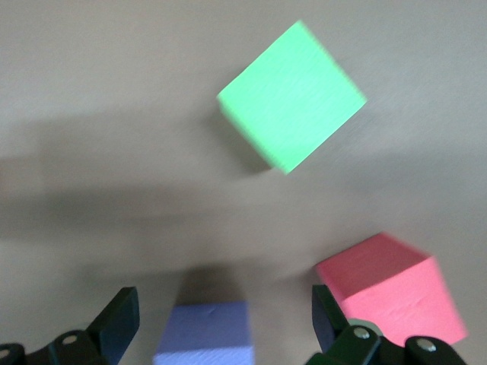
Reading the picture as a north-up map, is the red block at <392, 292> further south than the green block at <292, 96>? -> yes
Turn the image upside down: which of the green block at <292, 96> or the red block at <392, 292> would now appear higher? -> the red block
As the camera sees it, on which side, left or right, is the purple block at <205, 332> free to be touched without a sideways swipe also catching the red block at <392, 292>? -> left
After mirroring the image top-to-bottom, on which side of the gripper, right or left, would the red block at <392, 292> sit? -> right
